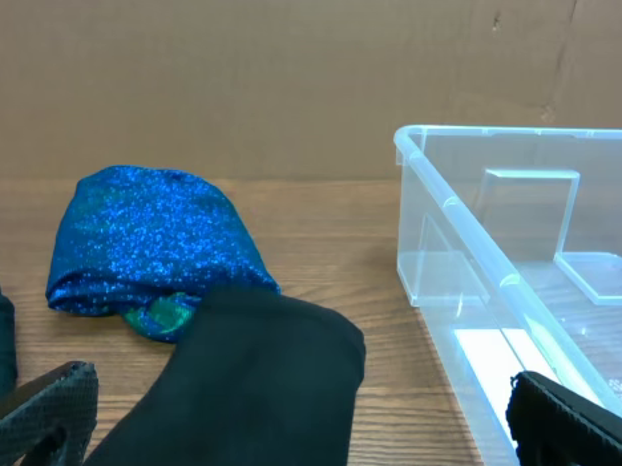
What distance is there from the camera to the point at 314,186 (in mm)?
605

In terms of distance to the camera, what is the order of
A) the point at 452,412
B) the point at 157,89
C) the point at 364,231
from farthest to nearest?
the point at 157,89 > the point at 364,231 > the point at 452,412

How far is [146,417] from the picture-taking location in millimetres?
223

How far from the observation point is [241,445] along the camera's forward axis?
20.7cm

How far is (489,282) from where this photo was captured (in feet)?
0.689

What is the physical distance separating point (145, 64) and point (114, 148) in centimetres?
12.3

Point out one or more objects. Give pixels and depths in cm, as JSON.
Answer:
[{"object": "long black garment", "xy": [254, 380], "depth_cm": 24.4}, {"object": "sparkly blue garment", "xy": [148, 239], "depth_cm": 35.0}, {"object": "brown cardboard wall", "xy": [274, 76], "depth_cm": 55.6}]

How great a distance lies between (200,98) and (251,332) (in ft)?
1.289

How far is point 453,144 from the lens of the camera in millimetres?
394

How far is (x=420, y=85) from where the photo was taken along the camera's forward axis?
577 mm

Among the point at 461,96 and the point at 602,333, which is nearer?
the point at 602,333

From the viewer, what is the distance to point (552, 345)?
0.544 feet

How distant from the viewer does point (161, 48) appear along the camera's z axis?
0.529 metres

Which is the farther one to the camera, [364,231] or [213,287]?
[364,231]

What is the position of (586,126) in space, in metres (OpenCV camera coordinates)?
(0.396, -0.153, 0.624)

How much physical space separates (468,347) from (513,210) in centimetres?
20.4

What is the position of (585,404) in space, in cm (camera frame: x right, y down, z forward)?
(4.8, 3.0, 7.5)

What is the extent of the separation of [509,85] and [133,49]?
0.493 metres
